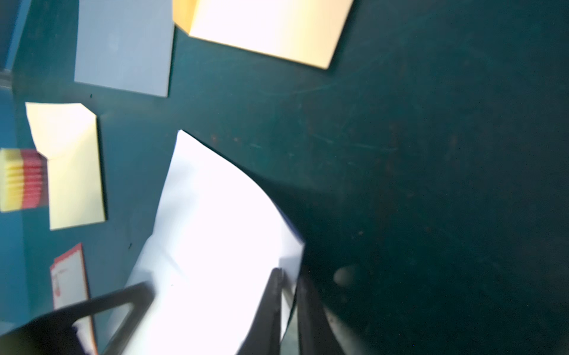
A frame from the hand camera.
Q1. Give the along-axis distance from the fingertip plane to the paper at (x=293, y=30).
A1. 5.6cm

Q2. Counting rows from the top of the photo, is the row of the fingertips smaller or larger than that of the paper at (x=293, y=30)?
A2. larger

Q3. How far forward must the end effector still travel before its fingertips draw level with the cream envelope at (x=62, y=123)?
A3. 19.2cm

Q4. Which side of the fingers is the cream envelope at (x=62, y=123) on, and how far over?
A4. 29.5cm left

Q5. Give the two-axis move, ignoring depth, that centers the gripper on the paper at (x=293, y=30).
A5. 0.3cm right and 10.0cm up

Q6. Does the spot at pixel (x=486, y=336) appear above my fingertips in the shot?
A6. no

